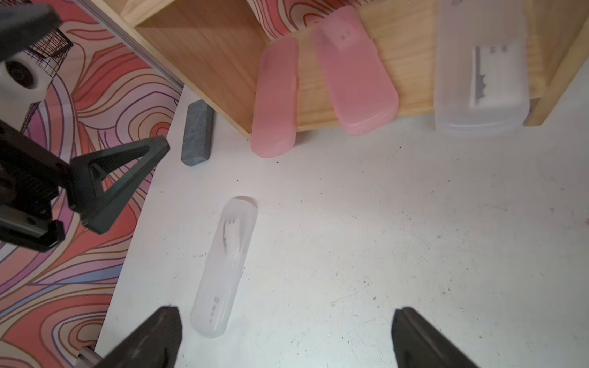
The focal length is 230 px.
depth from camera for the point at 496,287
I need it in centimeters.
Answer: about 24.8 cm
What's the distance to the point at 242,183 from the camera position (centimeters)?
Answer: about 47.4 cm
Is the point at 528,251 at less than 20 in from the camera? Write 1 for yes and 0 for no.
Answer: 1
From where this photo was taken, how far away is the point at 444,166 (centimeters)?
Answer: about 31.2 cm
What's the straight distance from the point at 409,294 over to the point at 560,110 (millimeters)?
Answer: about 262 mm
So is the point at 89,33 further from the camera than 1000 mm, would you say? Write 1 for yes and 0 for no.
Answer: 0
